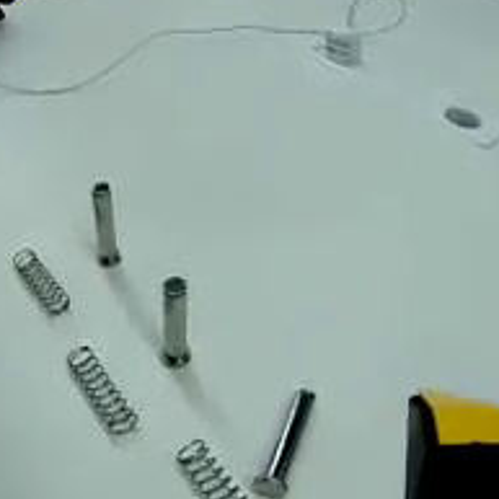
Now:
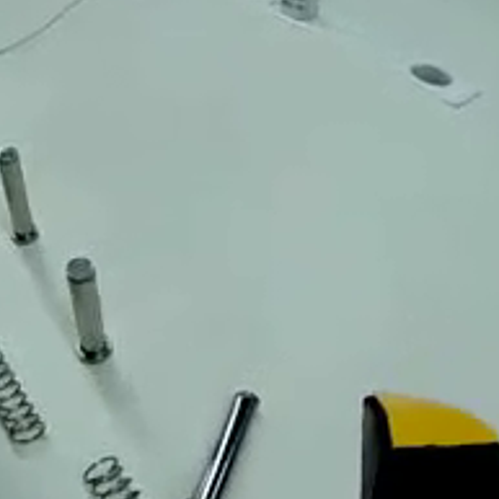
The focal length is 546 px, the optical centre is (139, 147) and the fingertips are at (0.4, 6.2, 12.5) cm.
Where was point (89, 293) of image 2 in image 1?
[179, 307]
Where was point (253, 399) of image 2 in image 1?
[311, 396]
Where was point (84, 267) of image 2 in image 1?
[177, 285]
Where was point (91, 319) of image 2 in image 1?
[179, 329]
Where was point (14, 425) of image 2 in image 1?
[111, 418]
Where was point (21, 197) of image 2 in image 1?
[110, 226]
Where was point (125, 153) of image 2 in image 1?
[194, 188]
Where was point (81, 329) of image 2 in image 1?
[168, 338]
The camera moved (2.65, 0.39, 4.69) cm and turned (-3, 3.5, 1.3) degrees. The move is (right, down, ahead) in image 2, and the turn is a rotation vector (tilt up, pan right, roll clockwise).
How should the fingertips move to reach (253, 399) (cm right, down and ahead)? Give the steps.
Same point in image 1: (311, 396)
Lens distortion: too large to triangulate
Estimated depth ≈ 20.7 cm
Right of the camera ≈ 4.8 cm
Down from the camera ≈ 10.5 cm
Offset = (right, down, depth) - fingertips = (4.8, 10.5, 20.7) - (0.4, 6.2, 12.5) = (4.4, 4.3, 8.2) cm
Would the fingertips close on that exact spot? no
